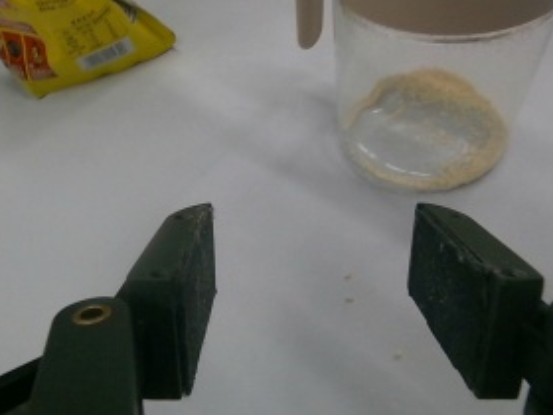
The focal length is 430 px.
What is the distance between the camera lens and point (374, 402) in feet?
0.468

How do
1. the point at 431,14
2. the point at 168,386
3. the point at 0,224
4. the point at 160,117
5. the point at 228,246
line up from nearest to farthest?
1. the point at 168,386
2. the point at 431,14
3. the point at 228,246
4. the point at 0,224
5. the point at 160,117

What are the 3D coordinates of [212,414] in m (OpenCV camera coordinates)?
(-0.022, 0.072, 0.149)

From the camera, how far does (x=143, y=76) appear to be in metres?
0.274

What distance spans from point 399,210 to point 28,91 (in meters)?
0.246

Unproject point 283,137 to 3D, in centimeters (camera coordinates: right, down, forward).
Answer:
(0.4, -3.6, 22.3)

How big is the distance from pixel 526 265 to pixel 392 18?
0.300 ft

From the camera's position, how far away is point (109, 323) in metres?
0.064

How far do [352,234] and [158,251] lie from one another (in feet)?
0.385

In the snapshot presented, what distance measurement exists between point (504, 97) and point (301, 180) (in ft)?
0.298

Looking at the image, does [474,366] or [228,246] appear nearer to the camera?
[474,366]

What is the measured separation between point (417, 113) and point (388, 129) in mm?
15

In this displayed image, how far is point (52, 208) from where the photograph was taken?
21.8 cm

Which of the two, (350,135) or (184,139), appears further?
(184,139)

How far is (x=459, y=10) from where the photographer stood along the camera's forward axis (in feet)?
0.403

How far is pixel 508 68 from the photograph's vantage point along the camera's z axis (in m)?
0.141

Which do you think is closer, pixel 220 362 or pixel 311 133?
pixel 220 362

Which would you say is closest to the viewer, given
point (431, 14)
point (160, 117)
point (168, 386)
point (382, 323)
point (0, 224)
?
point (168, 386)

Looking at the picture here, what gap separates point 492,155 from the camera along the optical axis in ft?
0.592

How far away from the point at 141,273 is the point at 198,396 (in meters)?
0.099

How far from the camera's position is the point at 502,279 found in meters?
0.070

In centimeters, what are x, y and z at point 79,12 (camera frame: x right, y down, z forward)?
(-11.0, -10.9, 24.1)

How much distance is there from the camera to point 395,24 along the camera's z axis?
0.134 metres
